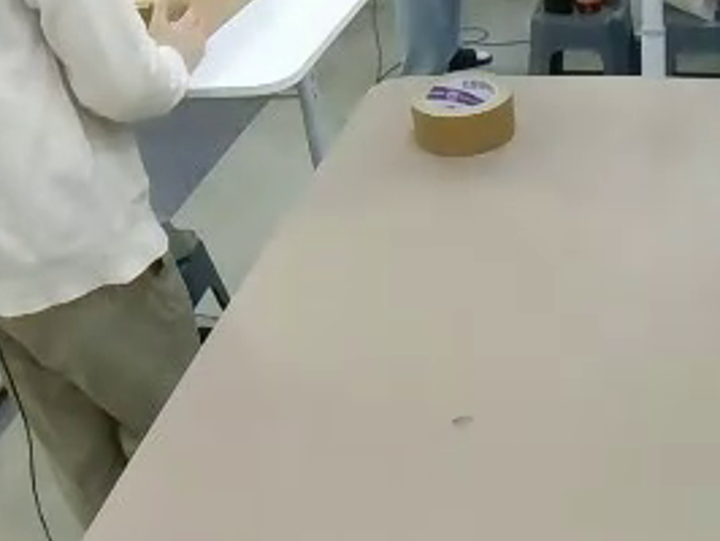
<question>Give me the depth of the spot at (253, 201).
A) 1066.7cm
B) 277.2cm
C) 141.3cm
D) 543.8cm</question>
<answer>B</answer>
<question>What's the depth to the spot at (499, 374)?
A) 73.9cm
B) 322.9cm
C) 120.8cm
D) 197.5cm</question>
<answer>A</answer>
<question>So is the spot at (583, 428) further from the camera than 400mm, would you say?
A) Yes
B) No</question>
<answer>A</answer>
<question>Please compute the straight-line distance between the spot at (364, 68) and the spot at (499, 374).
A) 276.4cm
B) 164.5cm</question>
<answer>A</answer>
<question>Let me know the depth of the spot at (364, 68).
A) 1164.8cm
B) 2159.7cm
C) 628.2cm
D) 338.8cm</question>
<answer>D</answer>
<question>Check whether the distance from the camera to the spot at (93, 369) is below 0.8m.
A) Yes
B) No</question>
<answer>B</answer>
